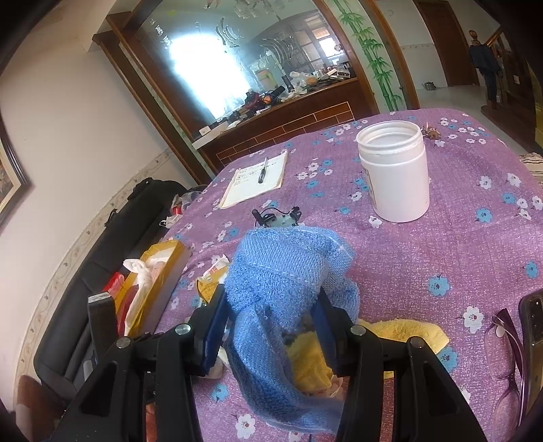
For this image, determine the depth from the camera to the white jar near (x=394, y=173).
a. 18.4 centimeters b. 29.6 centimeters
a. 18.4 centimeters
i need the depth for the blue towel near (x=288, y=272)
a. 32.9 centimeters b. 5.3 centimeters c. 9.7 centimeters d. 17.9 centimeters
c. 9.7 centimeters
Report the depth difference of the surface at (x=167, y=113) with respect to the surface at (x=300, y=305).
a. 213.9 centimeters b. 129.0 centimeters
b. 129.0 centimeters
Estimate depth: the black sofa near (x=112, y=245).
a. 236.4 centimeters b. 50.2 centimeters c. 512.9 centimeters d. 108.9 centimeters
d. 108.9 centimeters
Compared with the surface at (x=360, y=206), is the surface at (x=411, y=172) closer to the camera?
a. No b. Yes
b. Yes
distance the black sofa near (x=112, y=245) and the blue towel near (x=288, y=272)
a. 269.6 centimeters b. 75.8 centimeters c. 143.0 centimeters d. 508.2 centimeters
c. 143.0 centimeters
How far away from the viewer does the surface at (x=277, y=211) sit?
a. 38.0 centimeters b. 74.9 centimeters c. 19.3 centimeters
a. 38.0 centimeters
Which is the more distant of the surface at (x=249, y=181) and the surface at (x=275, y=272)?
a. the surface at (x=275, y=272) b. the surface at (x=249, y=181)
b. the surface at (x=249, y=181)
